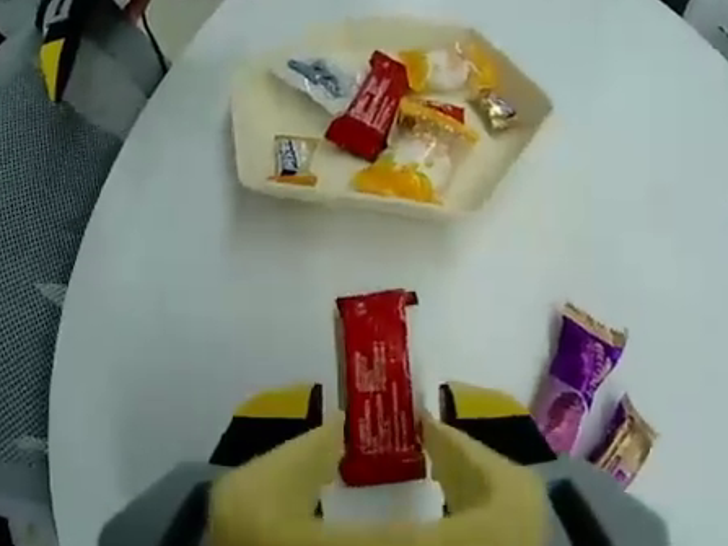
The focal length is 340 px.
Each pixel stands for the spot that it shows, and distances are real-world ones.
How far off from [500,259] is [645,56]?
1.491 ft

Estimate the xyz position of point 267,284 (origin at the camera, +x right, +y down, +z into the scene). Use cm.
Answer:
(-4.9, 0.6, 17.2)

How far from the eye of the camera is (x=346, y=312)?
15.2 centimetres

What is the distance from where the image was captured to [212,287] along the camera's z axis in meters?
0.172

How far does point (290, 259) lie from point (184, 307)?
2.56 inches

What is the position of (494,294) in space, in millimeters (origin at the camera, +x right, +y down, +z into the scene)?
(65, 12, 165)

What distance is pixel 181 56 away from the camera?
279 millimetres

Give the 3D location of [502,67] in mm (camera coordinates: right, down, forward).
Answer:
(101, -149, 203)

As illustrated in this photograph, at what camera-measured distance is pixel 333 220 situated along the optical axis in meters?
0.185

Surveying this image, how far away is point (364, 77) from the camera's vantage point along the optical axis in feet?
0.694

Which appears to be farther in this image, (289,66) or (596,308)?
(289,66)

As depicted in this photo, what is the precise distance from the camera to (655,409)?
130mm

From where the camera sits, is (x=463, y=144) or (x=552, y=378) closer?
(x=552, y=378)

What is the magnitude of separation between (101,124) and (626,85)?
53.2 centimetres

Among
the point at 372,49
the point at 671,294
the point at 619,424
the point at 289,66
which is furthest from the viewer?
the point at 372,49

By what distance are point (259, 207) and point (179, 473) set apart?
0.157 meters

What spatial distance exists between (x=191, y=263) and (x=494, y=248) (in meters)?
0.169

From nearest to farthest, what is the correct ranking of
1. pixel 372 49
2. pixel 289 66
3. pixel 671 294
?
pixel 671 294
pixel 289 66
pixel 372 49

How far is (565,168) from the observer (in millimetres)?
197

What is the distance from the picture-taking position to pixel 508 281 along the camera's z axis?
16.7 centimetres

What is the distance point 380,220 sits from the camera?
0.604 feet

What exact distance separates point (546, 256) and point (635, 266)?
6.9 centimetres

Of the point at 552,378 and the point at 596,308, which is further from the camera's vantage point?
the point at 596,308
